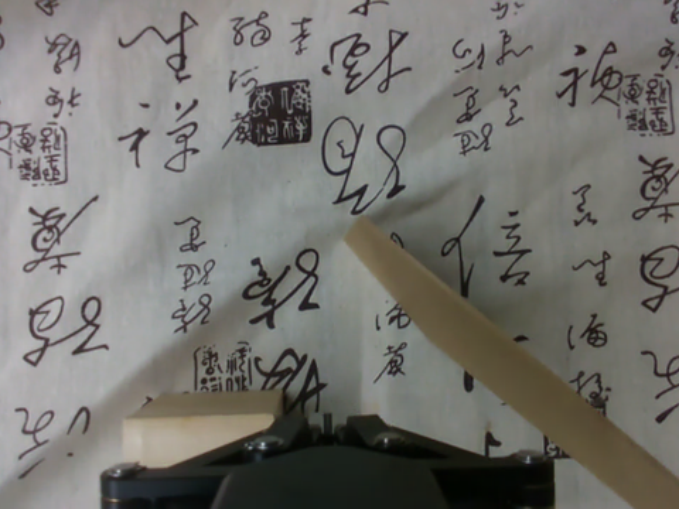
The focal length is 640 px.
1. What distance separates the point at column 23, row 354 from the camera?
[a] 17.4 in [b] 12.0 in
b
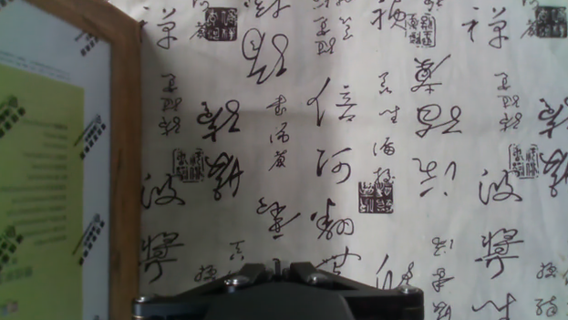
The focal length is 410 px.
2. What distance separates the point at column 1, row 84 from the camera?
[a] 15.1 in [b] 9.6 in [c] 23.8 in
b
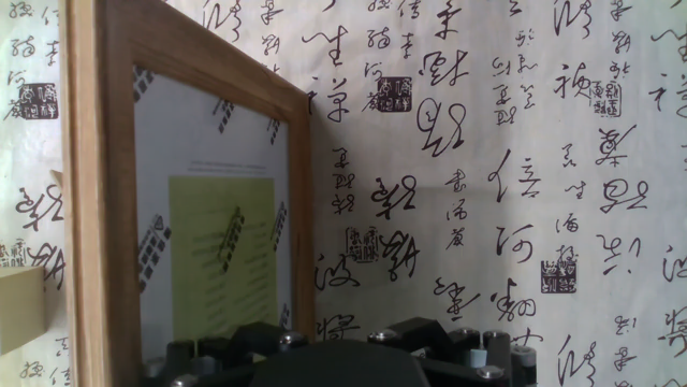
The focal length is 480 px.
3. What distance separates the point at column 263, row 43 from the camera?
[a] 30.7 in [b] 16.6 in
b
